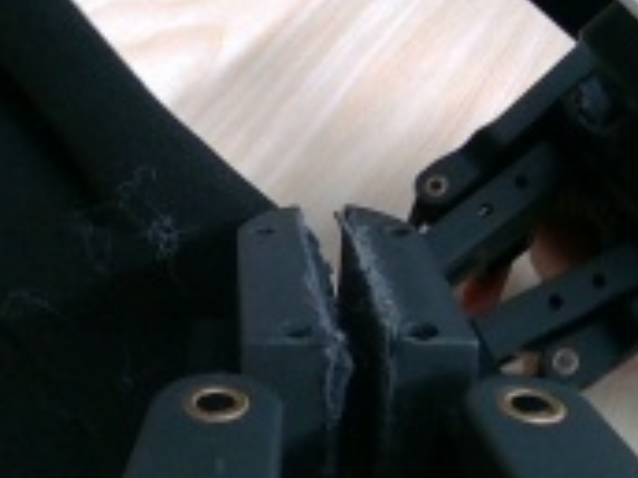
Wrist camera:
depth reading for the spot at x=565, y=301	0.177m.
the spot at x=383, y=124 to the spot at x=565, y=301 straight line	0.146m.
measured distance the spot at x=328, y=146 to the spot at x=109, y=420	0.166m.
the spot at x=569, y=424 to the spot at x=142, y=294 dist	0.081m.
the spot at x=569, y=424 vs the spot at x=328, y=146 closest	The spot at x=569, y=424.
